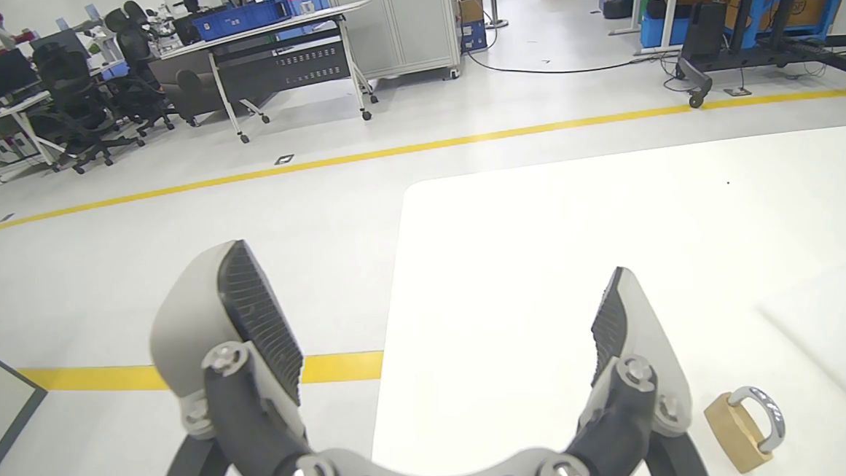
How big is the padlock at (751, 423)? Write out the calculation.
Actual size ~ 4.5 cm
Edges: (719, 442), (779, 408)
Size in pixels = sqrt((779 - 719)**2 + (442 - 408)**2) = 69 px
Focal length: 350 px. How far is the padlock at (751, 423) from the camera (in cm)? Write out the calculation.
Distance from the camera = focal length * actual size / size in pixels = 350 * 4.5 / 69 = 22.8 cm
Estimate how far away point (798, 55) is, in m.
2.001
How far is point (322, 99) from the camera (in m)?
3.406
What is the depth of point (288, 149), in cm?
269.6
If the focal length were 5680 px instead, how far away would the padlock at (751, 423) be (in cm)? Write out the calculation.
Distance from the camera = focal length * actual size / size in pixels = 5680 * 4.5 / 69 = 370.4 cm
